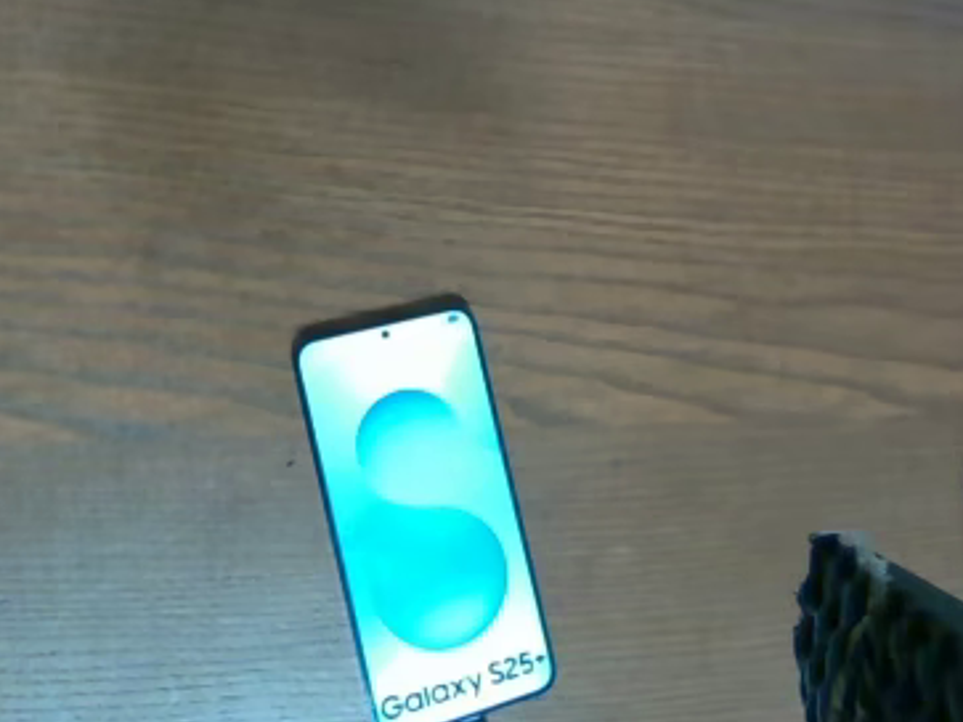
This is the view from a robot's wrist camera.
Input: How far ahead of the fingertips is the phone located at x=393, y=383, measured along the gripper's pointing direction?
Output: 8.6 inches along the approach axis.
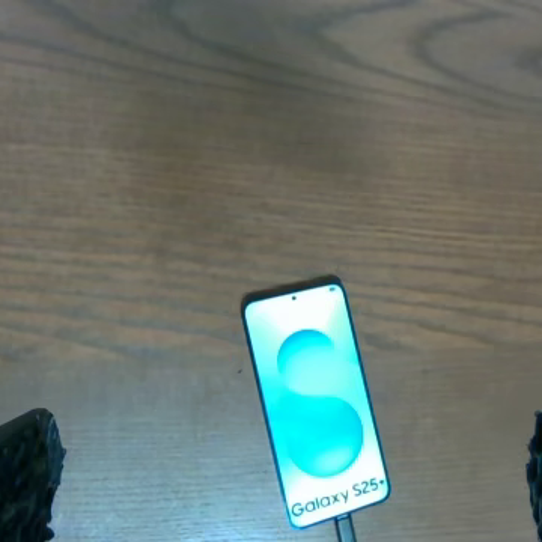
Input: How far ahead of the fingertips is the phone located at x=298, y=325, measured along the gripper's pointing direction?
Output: 8.6 inches along the approach axis.
